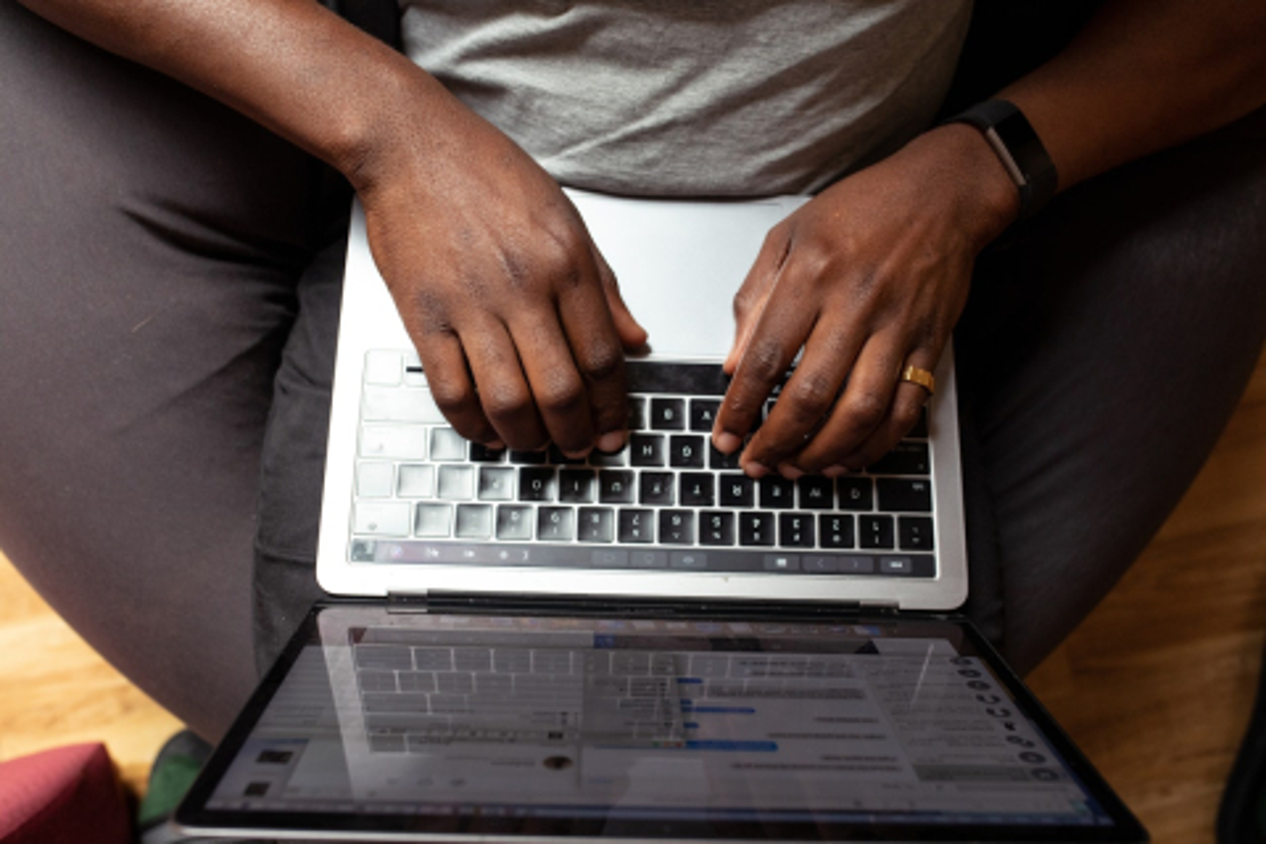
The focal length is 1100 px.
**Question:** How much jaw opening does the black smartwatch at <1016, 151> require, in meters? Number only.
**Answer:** 0.022

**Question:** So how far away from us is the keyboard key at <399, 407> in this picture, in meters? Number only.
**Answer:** 0.524

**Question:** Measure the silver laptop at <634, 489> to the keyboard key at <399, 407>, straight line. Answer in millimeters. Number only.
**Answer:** 119

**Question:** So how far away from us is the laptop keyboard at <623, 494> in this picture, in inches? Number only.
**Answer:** 20.5

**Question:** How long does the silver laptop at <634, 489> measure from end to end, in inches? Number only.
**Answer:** 11.7

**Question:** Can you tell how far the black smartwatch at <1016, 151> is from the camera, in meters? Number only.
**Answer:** 0.534

